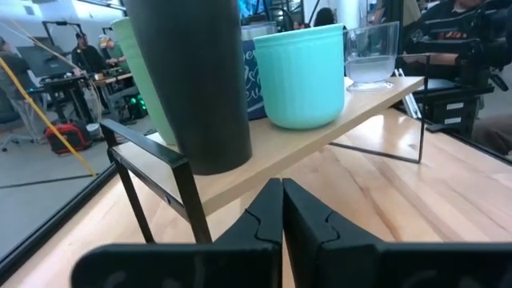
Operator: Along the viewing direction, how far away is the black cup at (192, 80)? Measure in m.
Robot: Around 0.170 meters.
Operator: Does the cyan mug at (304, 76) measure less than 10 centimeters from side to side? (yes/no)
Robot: Yes
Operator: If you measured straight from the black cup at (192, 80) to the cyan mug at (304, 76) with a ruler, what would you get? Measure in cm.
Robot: About 10.4 centimeters apart.
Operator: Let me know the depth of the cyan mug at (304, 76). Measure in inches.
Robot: Close to 9.0 inches.
